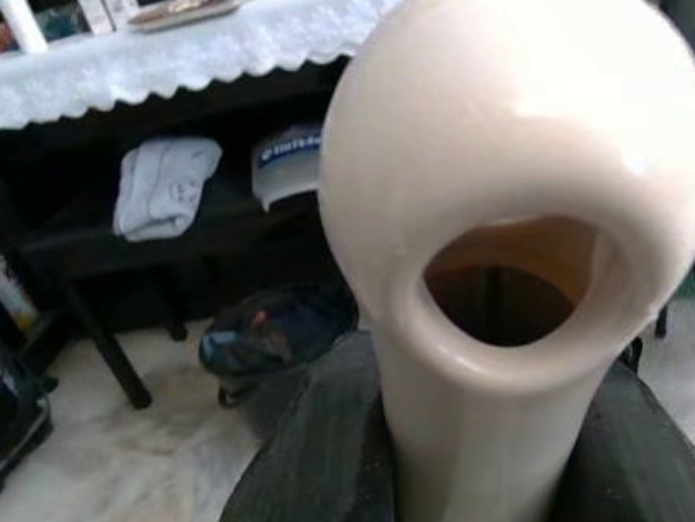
Question: Camera distance of the point at 90,18? Reply in plain English.
Answer: Around 1232 mm.

Question: Which of the two, the point at 363,2 or the point at 195,148, is further from the camera? Reply in plain English.
Answer: The point at 195,148 is farther.

Question: Give me the depth of the point at 494,496. Reply in plain English.
Answer: 68 mm, roughly.

Question: Give an estimate of the distance between the point at 184,143 and the point at 494,496. Reply in plain English.
Answer: That's roughly 1227 mm.

Question: Distance of the point at 184,143 from the lens? Reply in plain English.
Answer: Estimated at 1236 mm.

Question: What's the camera's distance to the point at 109,112? Reply in plain English.
Answer: I'd estimate 1190 mm.

Question: Depth reading at the point at 261,58? Reply in plain English.
Answer: Roughly 1107 mm.

